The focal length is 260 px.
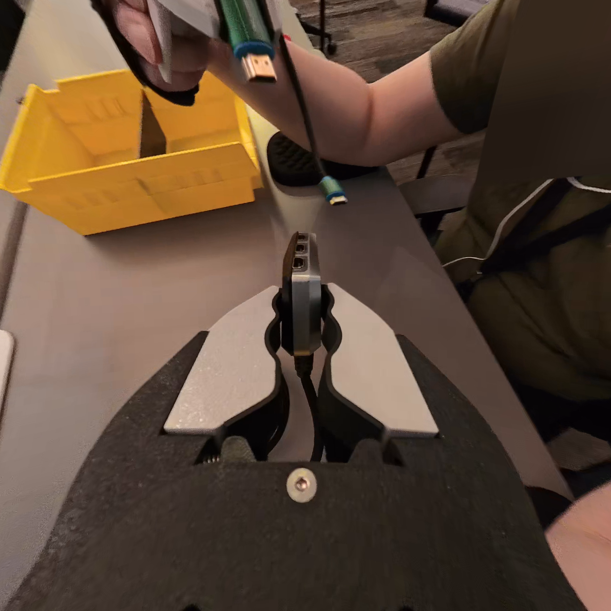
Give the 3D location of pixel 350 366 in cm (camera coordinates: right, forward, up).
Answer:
(1.4, 8.0, -1.9)

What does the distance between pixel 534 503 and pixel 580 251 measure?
0.802ft

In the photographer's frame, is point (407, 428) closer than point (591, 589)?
Yes

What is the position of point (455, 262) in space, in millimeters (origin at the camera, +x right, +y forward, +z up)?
(230, 394, 66)

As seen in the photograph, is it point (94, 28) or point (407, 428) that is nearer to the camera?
point (407, 428)

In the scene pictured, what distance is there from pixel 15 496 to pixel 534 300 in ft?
1.972

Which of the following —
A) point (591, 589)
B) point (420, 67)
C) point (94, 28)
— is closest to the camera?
point (591, 589)

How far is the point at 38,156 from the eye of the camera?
0.346m

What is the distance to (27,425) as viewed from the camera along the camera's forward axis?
28.1cm

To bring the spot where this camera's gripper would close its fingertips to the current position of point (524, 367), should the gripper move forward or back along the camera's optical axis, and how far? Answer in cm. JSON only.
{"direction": "forward", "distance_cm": 20.4}

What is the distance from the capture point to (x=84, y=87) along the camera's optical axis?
37.7 cm

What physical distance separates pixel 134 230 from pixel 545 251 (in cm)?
54.0

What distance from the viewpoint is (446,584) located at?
3.9 cm

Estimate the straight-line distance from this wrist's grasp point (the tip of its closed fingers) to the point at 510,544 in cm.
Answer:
11.7

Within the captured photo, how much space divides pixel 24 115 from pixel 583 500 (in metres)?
0.738

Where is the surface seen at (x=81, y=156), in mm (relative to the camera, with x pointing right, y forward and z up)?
(-369, 422, 245)

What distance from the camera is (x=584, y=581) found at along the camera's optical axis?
156 mm

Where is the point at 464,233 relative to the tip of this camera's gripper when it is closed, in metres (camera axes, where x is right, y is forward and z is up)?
(0.245, 0.249, 0.101)

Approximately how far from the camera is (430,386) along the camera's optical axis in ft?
0.244

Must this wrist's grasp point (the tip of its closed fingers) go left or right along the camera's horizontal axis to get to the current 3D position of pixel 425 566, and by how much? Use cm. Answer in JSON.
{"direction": "right", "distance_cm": 2.0}

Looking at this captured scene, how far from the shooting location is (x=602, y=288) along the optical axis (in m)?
0.246

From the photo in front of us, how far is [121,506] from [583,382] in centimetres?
46.5

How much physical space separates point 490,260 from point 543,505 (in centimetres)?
25.9

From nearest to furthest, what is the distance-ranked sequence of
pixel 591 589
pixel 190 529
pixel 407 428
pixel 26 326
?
pixel 190 529, pixel 407 428, pixel 591 589, pixel 26 326

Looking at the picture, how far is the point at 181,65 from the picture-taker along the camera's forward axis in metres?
0.171

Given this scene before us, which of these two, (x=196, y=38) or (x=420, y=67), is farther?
(x=420, y=67)

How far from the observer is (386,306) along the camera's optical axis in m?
0.324
